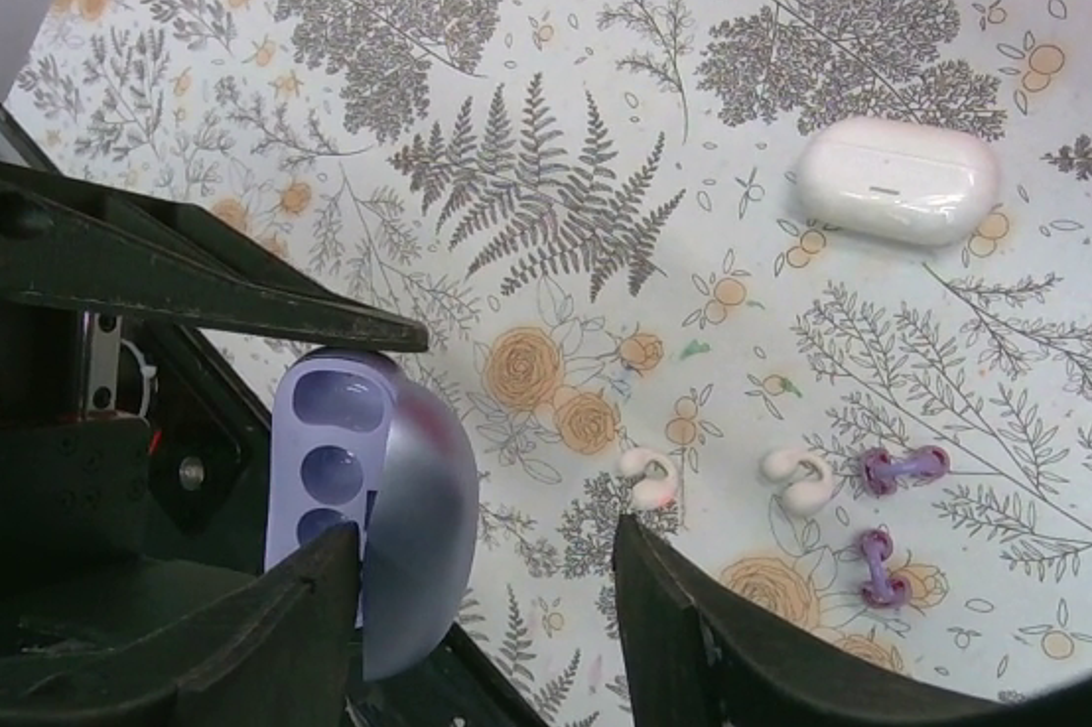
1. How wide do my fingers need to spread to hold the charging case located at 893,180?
3.9 cm
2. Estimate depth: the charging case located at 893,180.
27.1 cm
